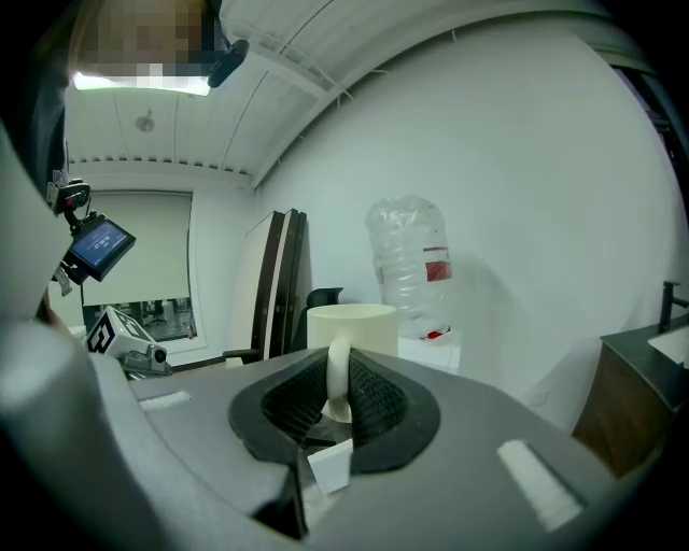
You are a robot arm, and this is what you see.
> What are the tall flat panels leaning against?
The white wall
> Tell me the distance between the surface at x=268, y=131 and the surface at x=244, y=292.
5.7ft.
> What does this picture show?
A fisheye view from a gripper shows a cream mug between its dark ribbed fingers, in a white-walled room with a tall plastic-wrapped bundle and some panels leaning on the wall.
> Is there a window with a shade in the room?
Yes, there is a window with a shade pulled partly down.
